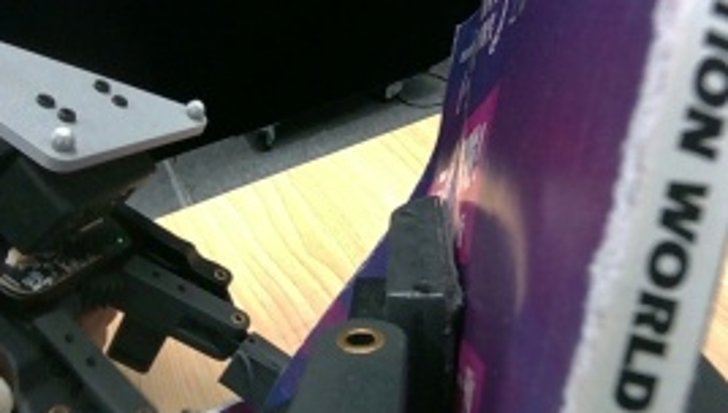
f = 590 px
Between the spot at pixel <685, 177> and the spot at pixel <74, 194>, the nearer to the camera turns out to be the spot at pixel <685, 177>.
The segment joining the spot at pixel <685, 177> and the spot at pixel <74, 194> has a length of 0.18 metres.
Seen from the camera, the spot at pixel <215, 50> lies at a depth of 1.30 metres.
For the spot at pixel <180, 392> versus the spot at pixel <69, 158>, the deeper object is the spot at pixel <180, 392>.
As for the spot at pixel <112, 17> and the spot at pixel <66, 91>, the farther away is the spot at pixel <112, 17>.
